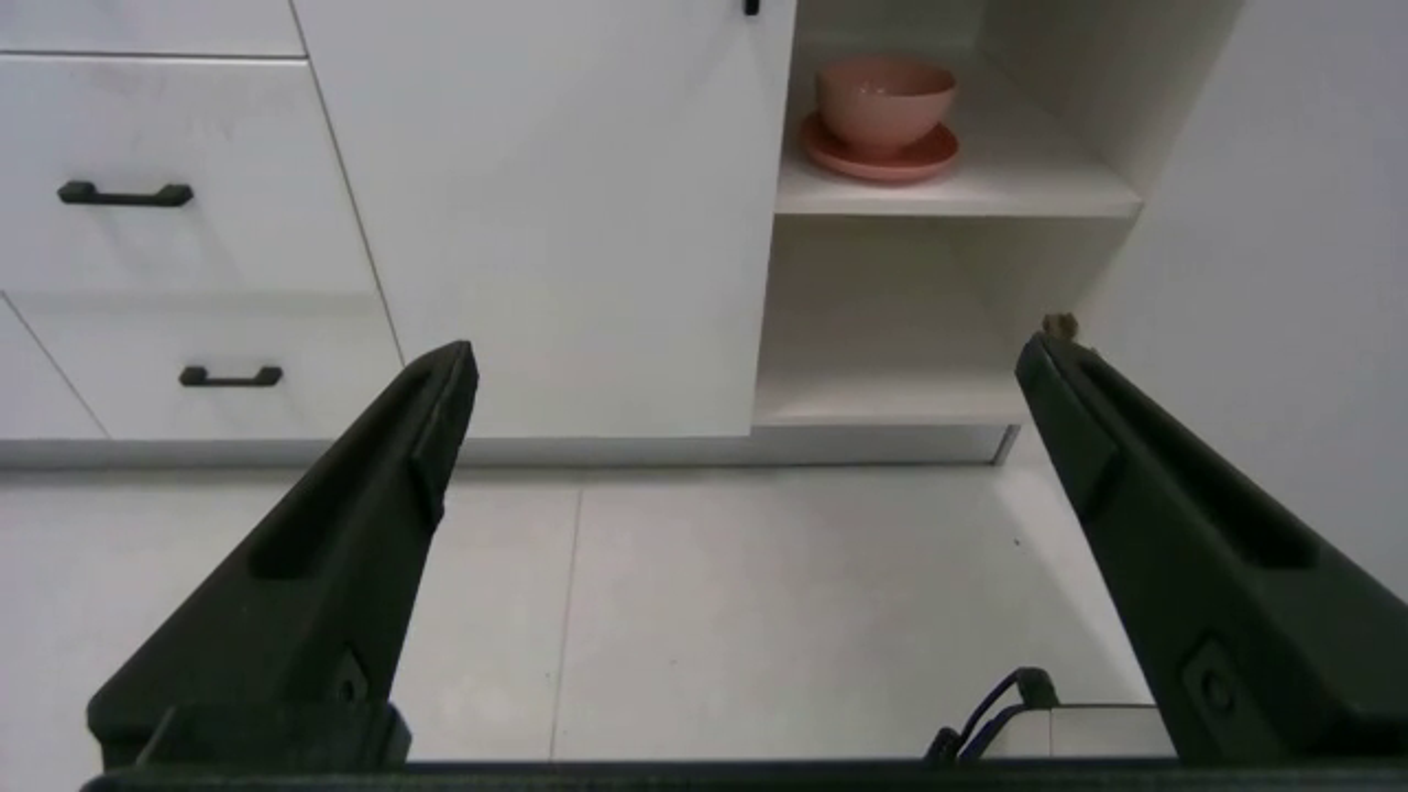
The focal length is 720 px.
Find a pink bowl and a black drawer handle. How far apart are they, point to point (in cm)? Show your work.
Pink bowl: at (896, 111), depth ≈ 70.3 cm
Black drawer handle: at (80, 194), depth ≈ 62.3 cm
Difference across the image ≈ 73.8 cm
Depth difference = 70.3 − 62.3 = 8.0 cm
Distance = √(difference across the image² + depth difference²) = √(73.8² + 8.0²) = 74.2 cm
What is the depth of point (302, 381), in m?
0.790
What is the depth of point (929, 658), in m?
0.784
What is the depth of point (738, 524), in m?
0.904
